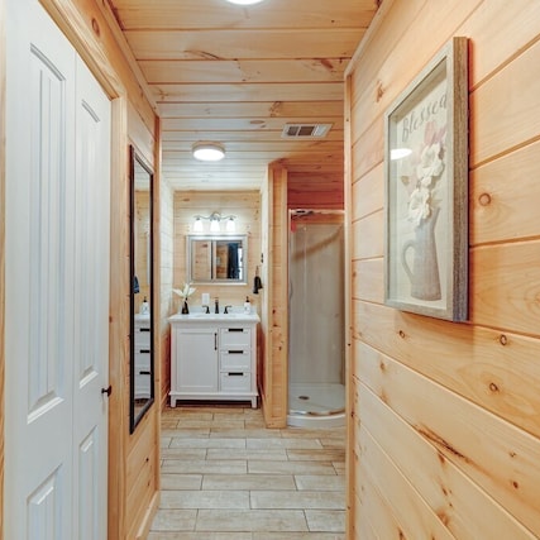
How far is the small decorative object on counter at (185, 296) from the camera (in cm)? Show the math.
Edges: (185, 283), (185, 314)
Real size ≈ 35.1 cm
Size in pixels = 314 - 283 = 31 px
Focal length ≈ 400 px
Distance = focal length · real size / size in pixels = 400 · 35.1 / 31 = 452.9 cm
